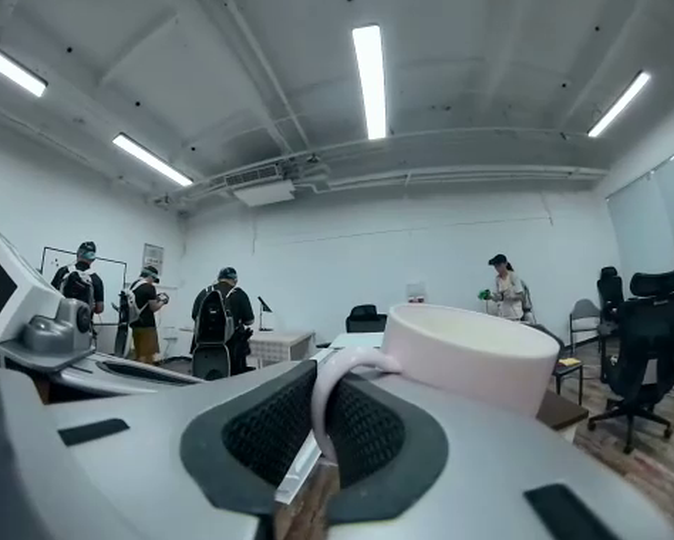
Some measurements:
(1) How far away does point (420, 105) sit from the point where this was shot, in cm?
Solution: Looks like 251.0 cm.
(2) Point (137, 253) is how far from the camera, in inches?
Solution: 113.8 in, roughly.
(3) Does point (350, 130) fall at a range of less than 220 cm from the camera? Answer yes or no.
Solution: no
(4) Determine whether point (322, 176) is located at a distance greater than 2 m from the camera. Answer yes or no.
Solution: yes
